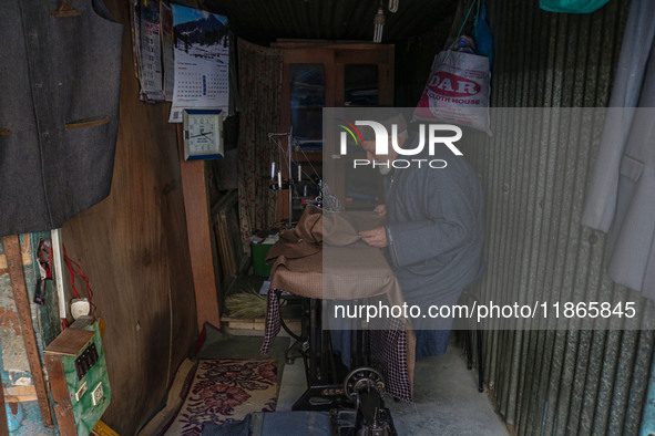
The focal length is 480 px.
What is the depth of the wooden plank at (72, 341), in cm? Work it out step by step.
Opposite edges: (44, 355), (95, 332)
True size ≈ 23.9 cm
Size in pixels = √((95 - 44)² + (355 - 332)²) = 56 px
Depth = focal length × true size / size in pixels = 480 × 23.9 / 56 = 204.9 cm
